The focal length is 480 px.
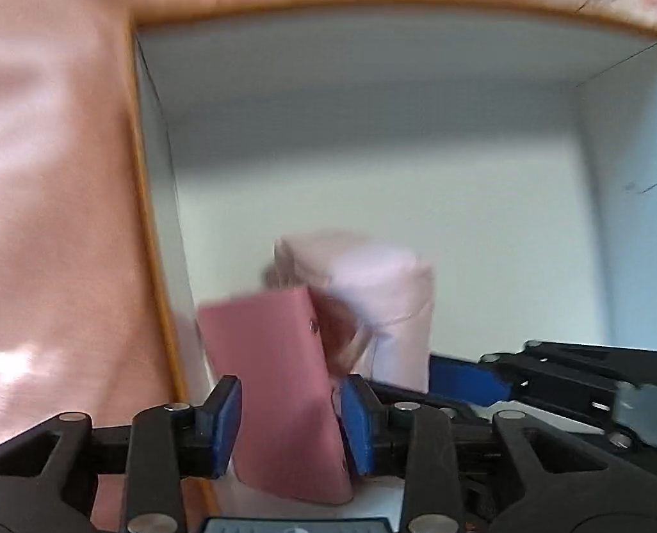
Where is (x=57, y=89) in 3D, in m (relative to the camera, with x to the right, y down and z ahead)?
(-0.130, -0.087, 0.194)

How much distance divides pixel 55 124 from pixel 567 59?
30.6 cm

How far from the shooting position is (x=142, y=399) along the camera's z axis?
0.201 m

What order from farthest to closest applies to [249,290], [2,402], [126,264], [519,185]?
[519,185] > [249,290] > [126,264] > [2,402]

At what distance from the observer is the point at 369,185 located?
0.305m

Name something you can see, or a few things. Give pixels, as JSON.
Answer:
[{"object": "pink notebook", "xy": [276, 391]}]

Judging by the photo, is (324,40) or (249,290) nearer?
(324,40)

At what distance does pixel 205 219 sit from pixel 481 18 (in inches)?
7.75

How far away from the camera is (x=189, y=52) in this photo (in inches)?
8.48

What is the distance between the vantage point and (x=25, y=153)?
0.178 meters

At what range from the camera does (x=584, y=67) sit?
277 millimetres

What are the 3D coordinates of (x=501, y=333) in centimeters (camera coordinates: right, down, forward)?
(12.0, 4.6, 31.5)

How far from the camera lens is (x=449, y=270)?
1.024ft

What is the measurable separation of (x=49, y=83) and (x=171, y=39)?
64 millimetres

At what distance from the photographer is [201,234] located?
28.2cm

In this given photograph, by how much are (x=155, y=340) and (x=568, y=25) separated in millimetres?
278

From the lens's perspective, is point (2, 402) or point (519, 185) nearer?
point (2, 402)

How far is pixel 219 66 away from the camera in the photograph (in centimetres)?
23.6
